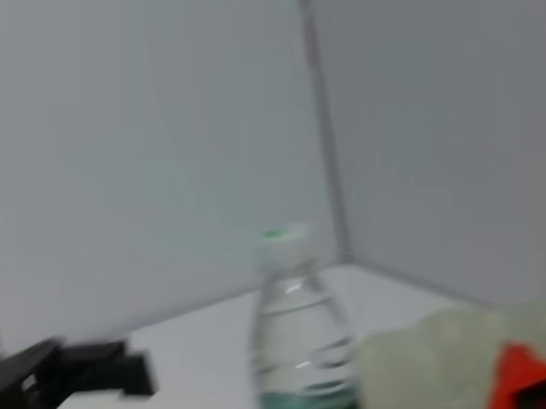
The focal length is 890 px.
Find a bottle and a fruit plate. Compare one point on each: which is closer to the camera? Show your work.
Bottle: at (303, 343), depth ≈ 48.5 cm
Fruit plate: at (428, 372), depth ≈ 63.9 cm
Depths: 48.5 < 63.9
Closer to the camera: bottle
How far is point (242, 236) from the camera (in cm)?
100.4
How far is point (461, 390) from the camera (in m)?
0.634
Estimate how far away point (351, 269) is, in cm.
102.0
